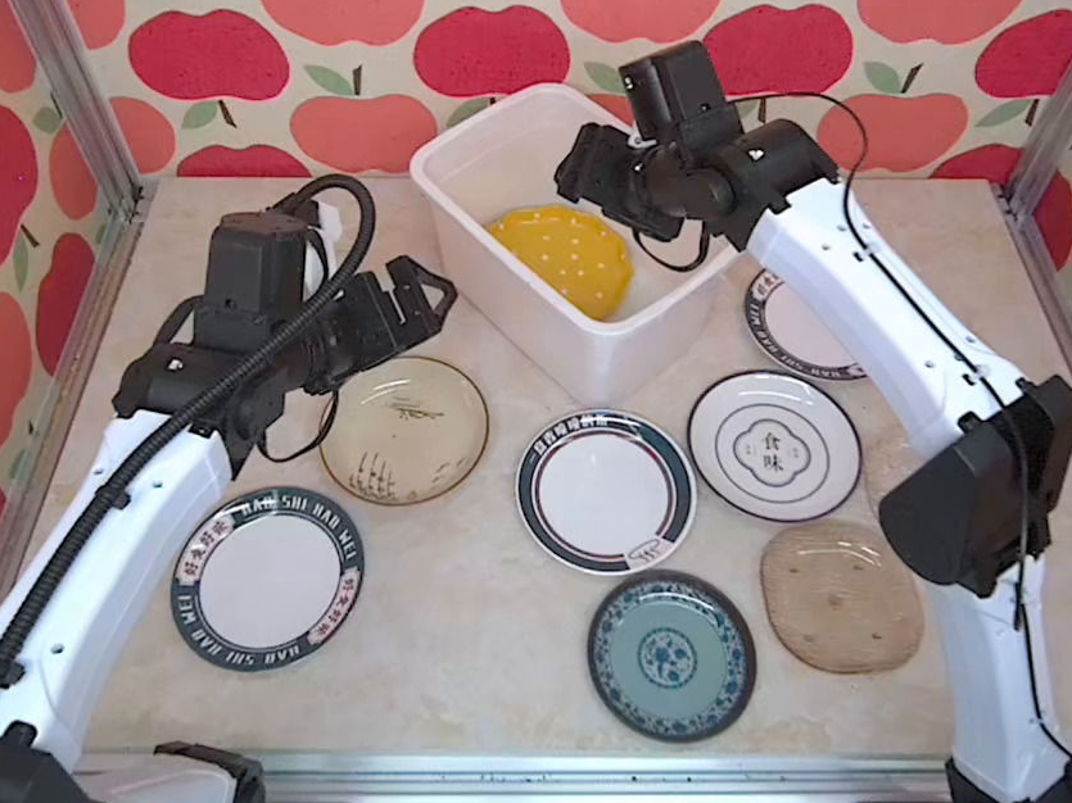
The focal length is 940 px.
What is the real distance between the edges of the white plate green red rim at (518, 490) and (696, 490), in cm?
18.0
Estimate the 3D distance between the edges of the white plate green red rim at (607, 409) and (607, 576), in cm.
17.7
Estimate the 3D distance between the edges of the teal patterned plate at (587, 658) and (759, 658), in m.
0.154
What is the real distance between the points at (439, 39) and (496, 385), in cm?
41.1
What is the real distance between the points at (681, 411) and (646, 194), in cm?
36.5
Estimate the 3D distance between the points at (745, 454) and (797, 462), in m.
0.054
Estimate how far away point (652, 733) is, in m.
0.807
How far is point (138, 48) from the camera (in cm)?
109.9
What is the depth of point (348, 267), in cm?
59.4
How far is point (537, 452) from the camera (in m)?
0.972
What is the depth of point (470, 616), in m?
0.886
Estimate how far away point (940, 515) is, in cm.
55.0
